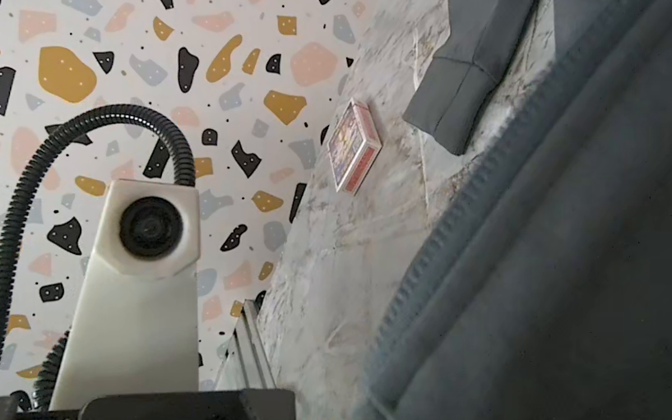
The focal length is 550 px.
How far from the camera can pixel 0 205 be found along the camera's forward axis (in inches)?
26.73

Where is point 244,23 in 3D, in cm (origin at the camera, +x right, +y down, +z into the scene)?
(-11.3, -22.1, 69.3)

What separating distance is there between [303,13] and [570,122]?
0.68 metres

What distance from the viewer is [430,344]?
7.9 cm

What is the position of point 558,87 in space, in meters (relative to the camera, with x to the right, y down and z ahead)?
(0.031, -0.016, 0.073)

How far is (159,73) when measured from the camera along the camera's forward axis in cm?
68.5

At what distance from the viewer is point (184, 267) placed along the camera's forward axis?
0.21 m

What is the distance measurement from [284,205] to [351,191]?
0.24 m

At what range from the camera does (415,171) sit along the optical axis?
43.4 centimetres

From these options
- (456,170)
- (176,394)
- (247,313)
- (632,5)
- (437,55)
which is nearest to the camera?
(632,5)

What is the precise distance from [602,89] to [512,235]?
0.071 ft

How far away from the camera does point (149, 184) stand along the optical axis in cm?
20.5

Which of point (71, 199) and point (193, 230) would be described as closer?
point (193, 230)

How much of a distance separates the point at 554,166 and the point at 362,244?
41.2 centimetres

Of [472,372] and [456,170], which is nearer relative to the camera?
[472,372]

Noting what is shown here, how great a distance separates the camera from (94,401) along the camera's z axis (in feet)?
0.62

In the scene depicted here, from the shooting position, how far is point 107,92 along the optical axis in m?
0.68

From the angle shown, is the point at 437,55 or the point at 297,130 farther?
the point at 297,130

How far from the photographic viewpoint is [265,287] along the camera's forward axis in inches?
30.59

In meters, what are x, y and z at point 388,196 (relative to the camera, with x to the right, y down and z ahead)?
(0.046, -0.011, 0.464)

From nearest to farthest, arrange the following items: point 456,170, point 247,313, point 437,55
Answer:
point 456,170 < point 437,55 < point 247,313

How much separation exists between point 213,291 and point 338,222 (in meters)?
0.28

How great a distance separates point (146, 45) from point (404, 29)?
32.2cm
